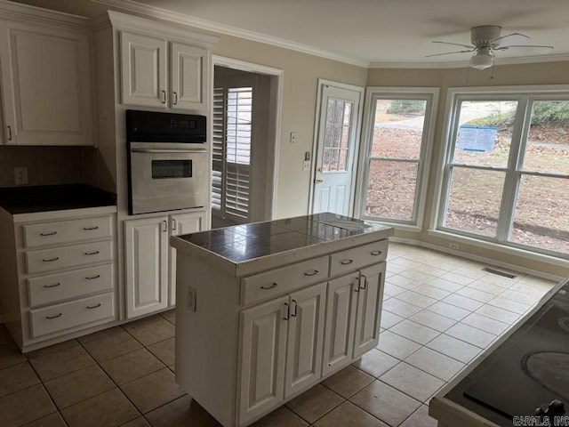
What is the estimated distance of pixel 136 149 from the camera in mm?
2820

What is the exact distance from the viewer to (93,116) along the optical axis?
9.79 ft

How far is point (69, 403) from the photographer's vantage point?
2.21 metres

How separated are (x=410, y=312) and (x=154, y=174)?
2400mm

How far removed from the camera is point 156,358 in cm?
268

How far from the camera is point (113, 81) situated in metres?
2.73

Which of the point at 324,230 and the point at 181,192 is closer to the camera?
the point at 324,230

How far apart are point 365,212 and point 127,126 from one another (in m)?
3.85

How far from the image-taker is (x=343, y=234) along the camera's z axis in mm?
2355

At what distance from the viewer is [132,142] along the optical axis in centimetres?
281

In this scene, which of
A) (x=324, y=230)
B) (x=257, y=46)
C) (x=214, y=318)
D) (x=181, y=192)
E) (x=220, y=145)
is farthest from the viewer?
(x=220, y=145)

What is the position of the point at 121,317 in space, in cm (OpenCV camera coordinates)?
(-121, 77, 304)

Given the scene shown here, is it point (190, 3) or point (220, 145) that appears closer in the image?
point (190, 3)

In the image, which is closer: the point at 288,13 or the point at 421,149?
the point at 288,13

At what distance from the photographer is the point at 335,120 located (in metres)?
5.24

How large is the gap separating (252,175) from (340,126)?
1.41 m

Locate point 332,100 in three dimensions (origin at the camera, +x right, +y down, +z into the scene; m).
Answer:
(0.59, -1.39, 5.09)

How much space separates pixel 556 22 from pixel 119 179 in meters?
3.50

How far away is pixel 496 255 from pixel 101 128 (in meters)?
4.52

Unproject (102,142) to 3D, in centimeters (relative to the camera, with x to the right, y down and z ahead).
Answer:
(-130, -51, 295)

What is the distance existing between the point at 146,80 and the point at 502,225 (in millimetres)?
4300

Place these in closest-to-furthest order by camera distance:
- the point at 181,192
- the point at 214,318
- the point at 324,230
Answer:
the point at 214,318
the point at 324,230
the point at 181,192

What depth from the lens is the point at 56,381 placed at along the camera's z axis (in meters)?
2.39
